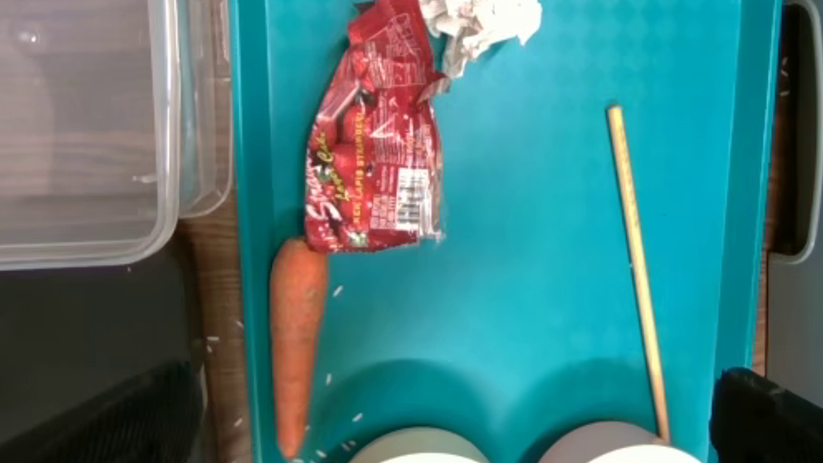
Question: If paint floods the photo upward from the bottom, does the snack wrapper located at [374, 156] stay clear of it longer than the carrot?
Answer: yes

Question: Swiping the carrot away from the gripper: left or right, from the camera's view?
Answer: left

